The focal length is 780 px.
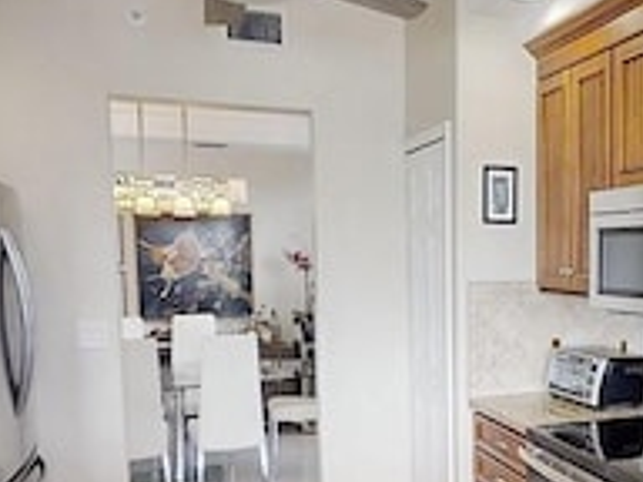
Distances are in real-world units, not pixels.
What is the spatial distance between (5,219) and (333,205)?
1370 millimetres

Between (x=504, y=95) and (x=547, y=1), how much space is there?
414mm

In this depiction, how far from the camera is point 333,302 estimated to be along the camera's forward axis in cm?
389

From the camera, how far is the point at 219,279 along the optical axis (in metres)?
8.15

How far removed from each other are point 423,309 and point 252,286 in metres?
4.67

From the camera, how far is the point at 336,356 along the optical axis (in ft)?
12.8

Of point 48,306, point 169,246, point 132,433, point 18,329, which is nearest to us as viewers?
point 18,329

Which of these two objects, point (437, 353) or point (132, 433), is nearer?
point (437, 353)

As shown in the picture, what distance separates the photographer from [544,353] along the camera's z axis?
10.9 ft

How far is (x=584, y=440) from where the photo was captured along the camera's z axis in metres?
2.37

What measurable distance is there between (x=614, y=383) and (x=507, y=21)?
5.25 feet

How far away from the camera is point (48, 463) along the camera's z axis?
368cm

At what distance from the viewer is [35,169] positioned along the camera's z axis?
3718 mm

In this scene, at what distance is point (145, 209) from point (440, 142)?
173 inches

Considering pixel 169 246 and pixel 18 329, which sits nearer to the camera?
pixel 18 329

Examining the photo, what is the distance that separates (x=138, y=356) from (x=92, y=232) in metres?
1.31

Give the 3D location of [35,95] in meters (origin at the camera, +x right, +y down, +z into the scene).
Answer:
(-1.11, -0.58, 3.73)

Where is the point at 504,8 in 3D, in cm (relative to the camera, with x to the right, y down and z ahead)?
(80, -95, 328)

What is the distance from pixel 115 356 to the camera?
3.76 meters

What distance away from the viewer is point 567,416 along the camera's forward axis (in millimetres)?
2761

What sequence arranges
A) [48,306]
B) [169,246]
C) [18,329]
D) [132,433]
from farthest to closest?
[169,246]
[132,433]
[48,306]
[18,329]

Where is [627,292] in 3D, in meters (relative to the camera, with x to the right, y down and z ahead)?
(1.02, 0.17, 2.42)
